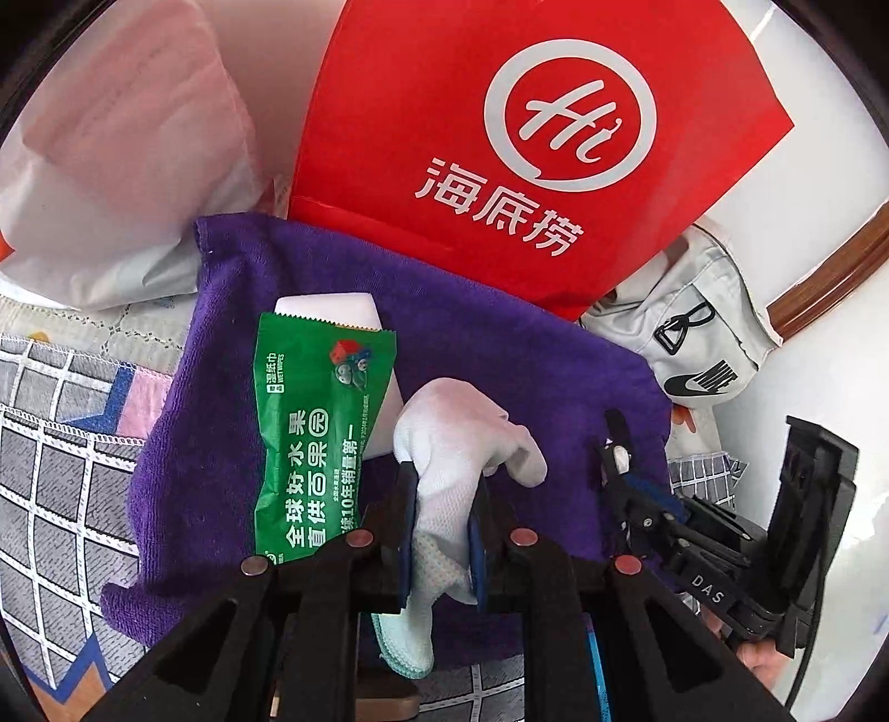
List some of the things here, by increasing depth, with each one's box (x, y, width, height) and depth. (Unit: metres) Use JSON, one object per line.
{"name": "purple towel", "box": [101, 214, 570, 453], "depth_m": 0.105}
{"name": "green wet wipe packet", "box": [253, 313, 143, 251], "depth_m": 0.125}

